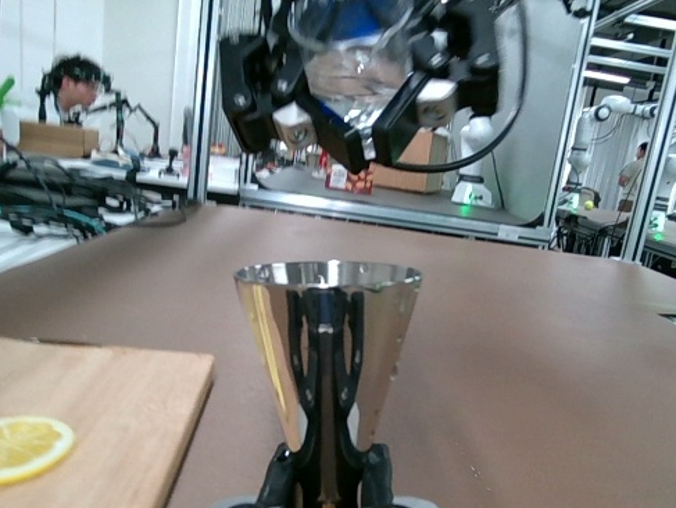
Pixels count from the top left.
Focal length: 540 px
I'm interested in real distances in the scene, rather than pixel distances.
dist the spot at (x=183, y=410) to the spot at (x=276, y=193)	165.8 cm
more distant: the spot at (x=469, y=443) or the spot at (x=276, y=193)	the spot at (x=276, y=193)
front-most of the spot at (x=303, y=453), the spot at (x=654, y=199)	the spot at (x=303, y=453)
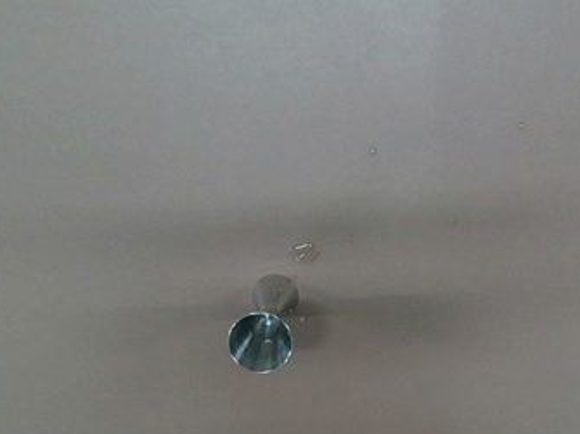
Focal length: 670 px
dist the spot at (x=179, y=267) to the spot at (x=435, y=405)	27.0 cm
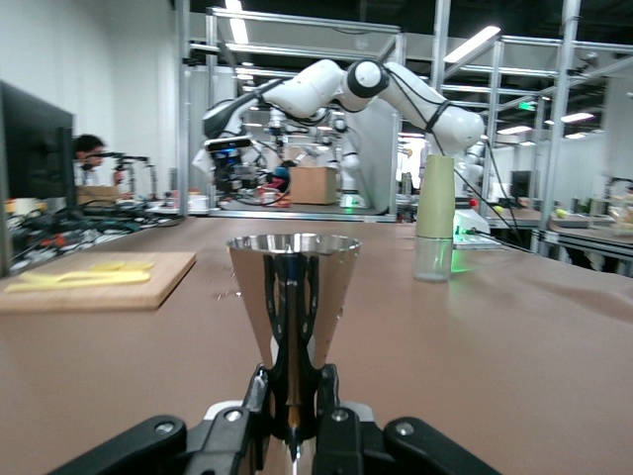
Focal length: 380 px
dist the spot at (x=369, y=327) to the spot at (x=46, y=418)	32.5 cm
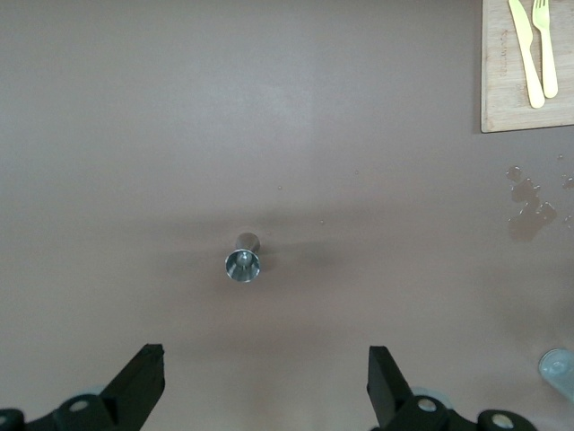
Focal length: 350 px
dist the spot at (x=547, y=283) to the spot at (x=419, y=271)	25.0 cm
